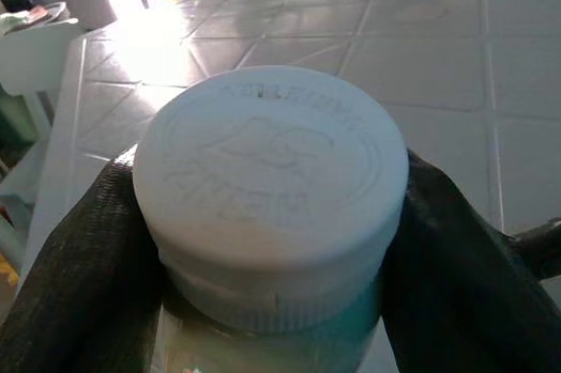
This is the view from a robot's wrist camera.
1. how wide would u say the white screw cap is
3.9 centimeters
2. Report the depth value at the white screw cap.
5.9 centimeters
